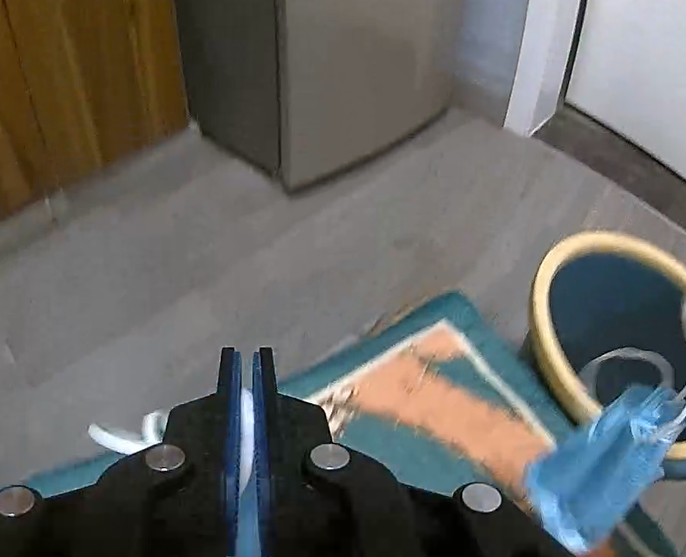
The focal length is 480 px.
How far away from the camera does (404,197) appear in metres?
0.927

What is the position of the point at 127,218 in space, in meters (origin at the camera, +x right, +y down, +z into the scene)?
(-0.399, -0.111, 0.822)

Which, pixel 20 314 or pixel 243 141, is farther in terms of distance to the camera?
pixel 243 141

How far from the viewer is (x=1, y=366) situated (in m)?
0.579

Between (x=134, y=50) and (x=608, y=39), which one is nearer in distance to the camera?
(x=134, y=50)

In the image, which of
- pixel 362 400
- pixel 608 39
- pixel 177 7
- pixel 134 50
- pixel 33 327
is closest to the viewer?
pixel 362 400

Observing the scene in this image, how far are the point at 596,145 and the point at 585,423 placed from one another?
3.635 ft

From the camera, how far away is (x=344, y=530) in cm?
6.9

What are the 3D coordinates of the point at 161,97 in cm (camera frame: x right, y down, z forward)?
(-33.5, -34.4, 81.4)

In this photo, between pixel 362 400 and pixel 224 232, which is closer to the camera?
pixel 362 400

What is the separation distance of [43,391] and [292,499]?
652mm

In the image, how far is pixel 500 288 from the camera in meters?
0.784

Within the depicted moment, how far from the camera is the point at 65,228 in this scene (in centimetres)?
78.7

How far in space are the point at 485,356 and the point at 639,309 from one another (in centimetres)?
25.8

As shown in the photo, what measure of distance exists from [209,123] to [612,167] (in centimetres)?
102.0

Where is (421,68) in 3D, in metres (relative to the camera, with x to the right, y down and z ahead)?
(0.188, -0.450, 0.968)

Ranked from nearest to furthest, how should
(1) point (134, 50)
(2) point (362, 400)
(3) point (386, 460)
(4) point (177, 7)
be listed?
(3) point (386, 460) → (2) point (362, 400) → (1) point (134, 50) → (4) point (177, 7)

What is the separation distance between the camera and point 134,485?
6.8 cm

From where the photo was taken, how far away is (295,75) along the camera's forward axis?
2.333 ft

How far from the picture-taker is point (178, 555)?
0.064 m

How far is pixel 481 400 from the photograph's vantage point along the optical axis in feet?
1.192

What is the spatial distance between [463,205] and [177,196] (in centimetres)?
56.2

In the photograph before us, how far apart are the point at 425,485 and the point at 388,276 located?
0.488 m
